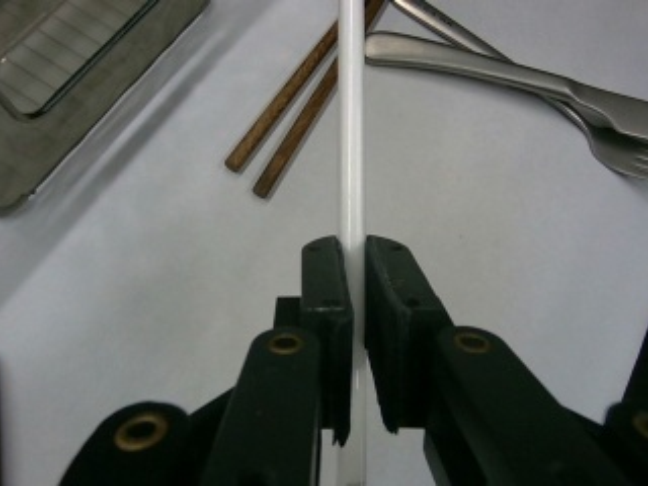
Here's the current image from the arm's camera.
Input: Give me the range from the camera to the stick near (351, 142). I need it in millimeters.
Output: 90 millimeters
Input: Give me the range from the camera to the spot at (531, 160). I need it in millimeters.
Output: 226 millimeters
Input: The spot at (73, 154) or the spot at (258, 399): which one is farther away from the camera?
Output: The spot at (73, 154)
